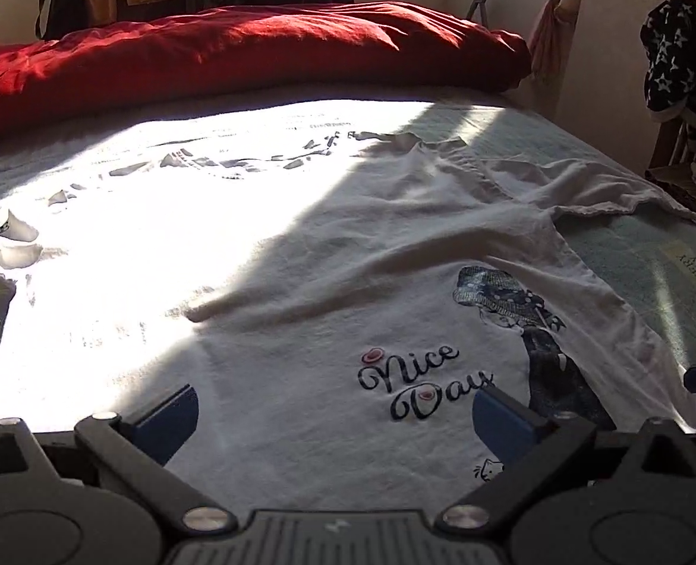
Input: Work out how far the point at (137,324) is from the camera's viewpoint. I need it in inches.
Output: ~10.0 inches
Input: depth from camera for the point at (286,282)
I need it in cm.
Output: ~29.8 centimeters
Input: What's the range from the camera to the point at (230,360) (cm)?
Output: ~24.3 centimeters
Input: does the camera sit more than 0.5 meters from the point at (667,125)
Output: Yes
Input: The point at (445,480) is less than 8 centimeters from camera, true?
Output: No
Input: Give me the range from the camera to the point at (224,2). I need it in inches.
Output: ~64.4 inches
